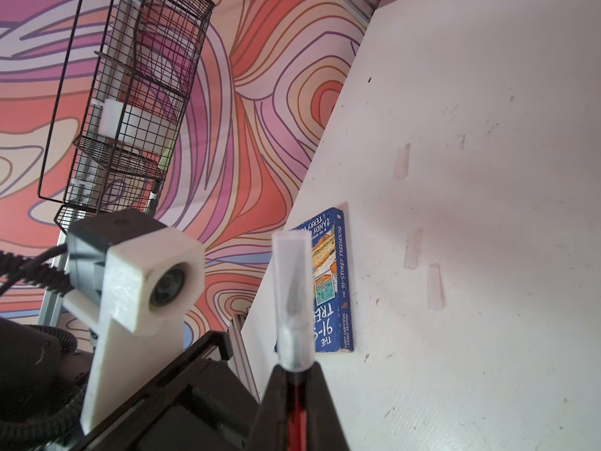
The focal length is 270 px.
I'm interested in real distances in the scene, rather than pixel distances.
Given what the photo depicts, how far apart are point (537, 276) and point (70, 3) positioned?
671 mm

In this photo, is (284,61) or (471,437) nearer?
(471,437)

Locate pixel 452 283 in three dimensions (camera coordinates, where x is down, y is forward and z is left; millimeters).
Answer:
(55, 274, -153)

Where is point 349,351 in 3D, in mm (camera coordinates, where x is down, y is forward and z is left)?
(153, 355, -63)

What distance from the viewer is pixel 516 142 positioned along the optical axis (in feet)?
0.851

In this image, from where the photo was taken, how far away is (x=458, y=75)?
1.089 ft

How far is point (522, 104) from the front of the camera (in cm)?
26.4

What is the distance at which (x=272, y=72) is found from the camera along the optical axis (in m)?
0.552

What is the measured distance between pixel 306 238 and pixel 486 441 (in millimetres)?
258

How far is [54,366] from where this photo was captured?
0.503ft

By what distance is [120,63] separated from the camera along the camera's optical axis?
417 millimetres

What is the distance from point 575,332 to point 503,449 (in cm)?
10.0

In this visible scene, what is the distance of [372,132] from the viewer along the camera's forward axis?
0.439m

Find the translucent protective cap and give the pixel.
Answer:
(294, 300)

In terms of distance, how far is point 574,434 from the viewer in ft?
0.603

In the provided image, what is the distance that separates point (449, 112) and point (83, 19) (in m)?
0.552

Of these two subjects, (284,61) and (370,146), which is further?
(284,61)

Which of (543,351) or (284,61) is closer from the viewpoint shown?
(543,351)
